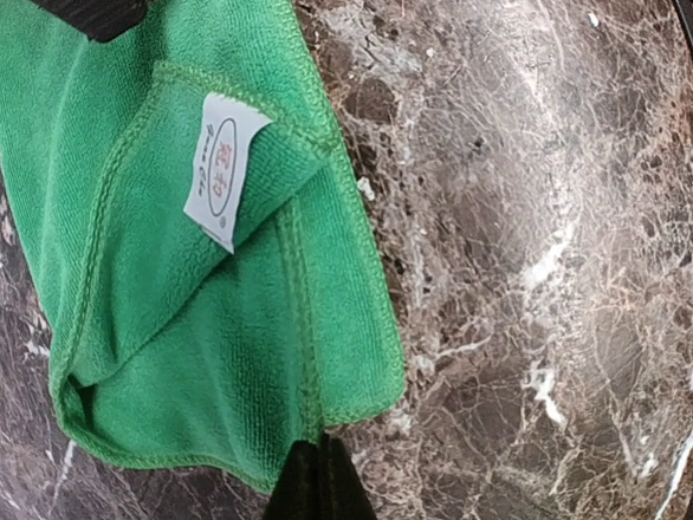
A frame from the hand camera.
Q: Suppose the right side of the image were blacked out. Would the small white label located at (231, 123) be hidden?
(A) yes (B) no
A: (B) no
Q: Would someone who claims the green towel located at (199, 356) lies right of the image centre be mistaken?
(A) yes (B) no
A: (A) yes
